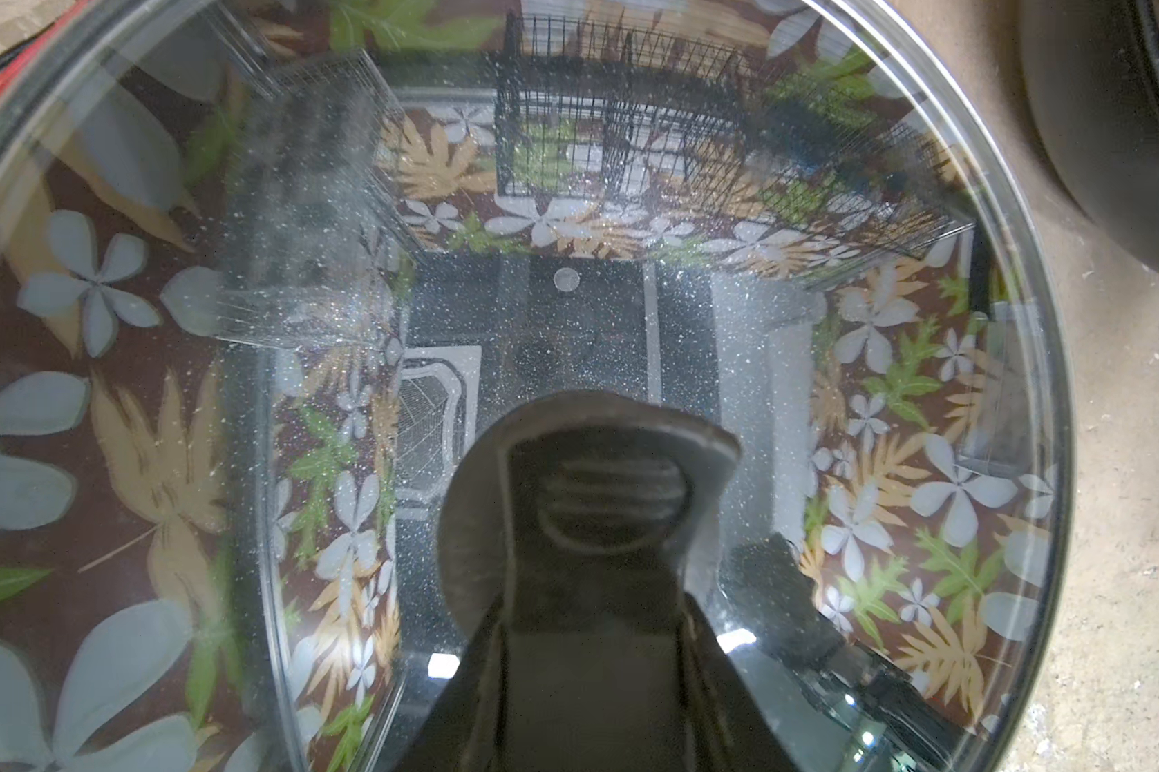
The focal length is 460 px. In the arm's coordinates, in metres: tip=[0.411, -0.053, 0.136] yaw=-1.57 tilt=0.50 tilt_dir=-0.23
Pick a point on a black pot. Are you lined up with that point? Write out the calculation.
Black pot: pixel (1124, 131)
Going straight down, the gripper lands at: (598, 620)
Error right in the image: about 0.202 m
Error up in the image: about 0.128 m
Image right, in the arm's axes = (cos(yaw), sin(yaw)) = (cos(-1.57), sin(-1.57)) = (0.001, -1.000)
Image up, in the arm's axes = (-sin(yaw), cos(yaw)) = (1.000, 0.001)
Move = error right * image right + error up * image up = 0.202 * (0.001, -1.000) + 0.128 * (1.000, 0.001) = (0.128, -0.202) m
Target = tip + move = (0.411, -0.053) + (0.128, -0.202) = (0.539, -0.255) m
Length of the move = sqrt(0.128^2 + (-0.202)^2) = 0.239 m
Lined up (within 0.02 m)? 0.239 >= 0.02, so no
